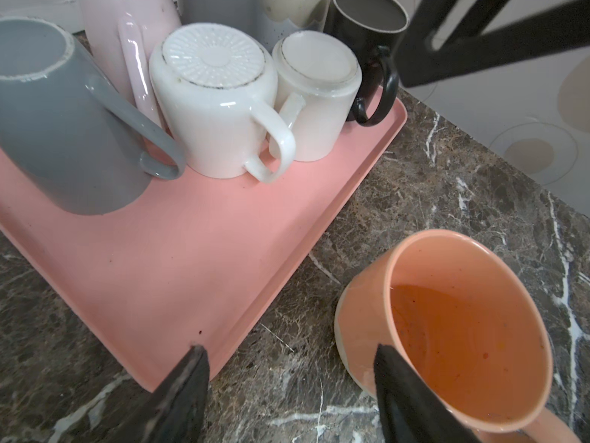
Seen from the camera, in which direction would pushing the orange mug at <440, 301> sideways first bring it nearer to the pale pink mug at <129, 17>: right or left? left
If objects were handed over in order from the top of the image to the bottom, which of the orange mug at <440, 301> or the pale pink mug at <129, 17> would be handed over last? the orange mug
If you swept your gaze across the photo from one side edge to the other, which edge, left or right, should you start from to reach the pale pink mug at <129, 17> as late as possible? right
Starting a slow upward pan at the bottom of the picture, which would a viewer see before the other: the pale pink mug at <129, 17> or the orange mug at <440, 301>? the orange mug
